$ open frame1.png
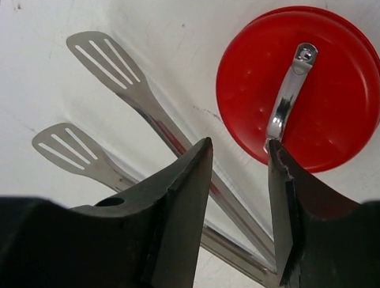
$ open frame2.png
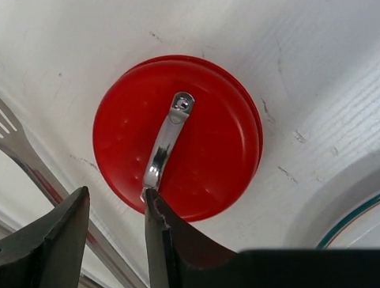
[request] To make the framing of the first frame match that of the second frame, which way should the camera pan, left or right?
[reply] right
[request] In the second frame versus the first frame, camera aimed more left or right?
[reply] right
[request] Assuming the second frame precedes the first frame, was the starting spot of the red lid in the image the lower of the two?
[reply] yes
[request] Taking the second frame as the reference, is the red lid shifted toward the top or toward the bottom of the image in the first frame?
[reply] toward the top
